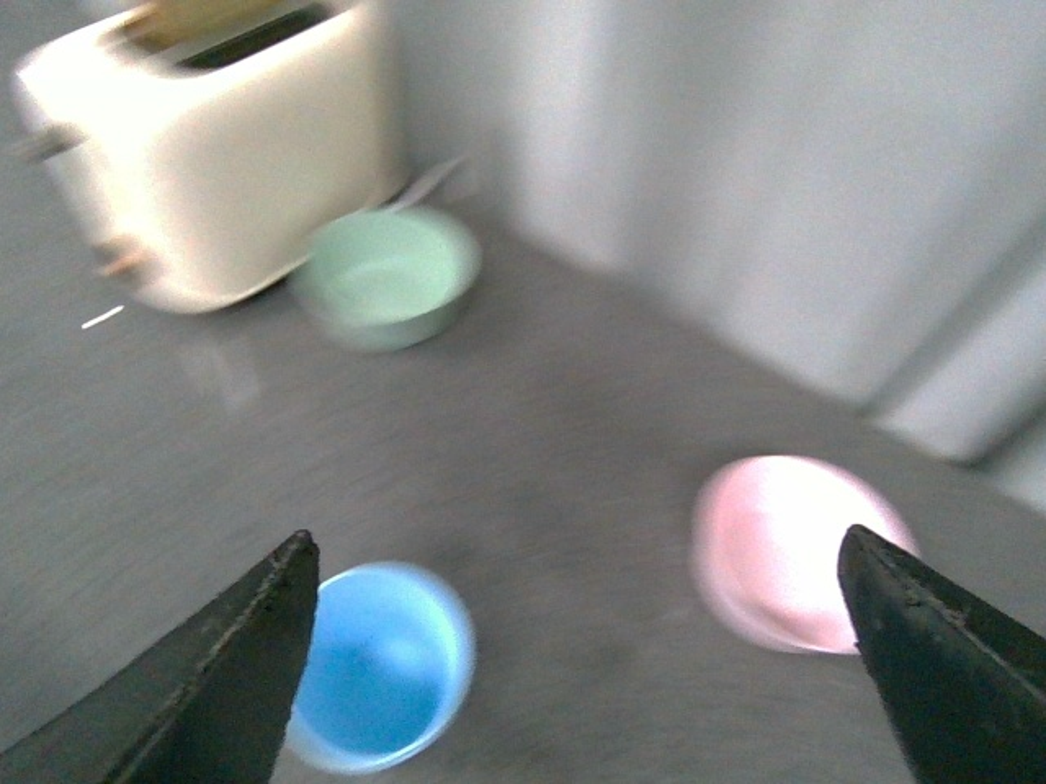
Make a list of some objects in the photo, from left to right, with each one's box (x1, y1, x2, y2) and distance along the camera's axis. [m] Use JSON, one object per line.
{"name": "green bowl", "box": [293, 207, 481, 351], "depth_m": 0.530}
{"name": "pink cup", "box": [691, 456, 919, 653], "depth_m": 0.420}

